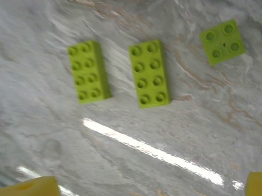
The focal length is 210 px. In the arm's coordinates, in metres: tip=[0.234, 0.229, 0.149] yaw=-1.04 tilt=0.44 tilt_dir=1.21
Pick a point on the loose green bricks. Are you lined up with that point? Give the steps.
Loose green bricks: pixel (223, 42)
Going straight down, the gripper lands at: (186, 125)
Error right in the picture ~ 0.035 m
Error up in the picture ~ 0.081 m
Picture right, in the arm's axes = (cos(yaw), sin(yaw)) = (cos(-1.04), sin(-1.04)) = (0.506, -0.862)
Picture up, in the arm's axes = (-sin(yaw), cos(yaw)) = (0.862, 0.506)
Move = error right * picture right + error up * picture up = 0.035 * (0.506, -0.862) + 0.081 * (0.862, 0.506) = (0.088, 0.011) m
New position = tip + move = (0.234, 0.229) + (0.088, 0.011) = (0.322, 0.240) m
Length of the move = sqrt(0.088**2 + 0.011**2) = 0.089 m
Lined up (within 0.02 m)? 0.089 >= 0.02, so no
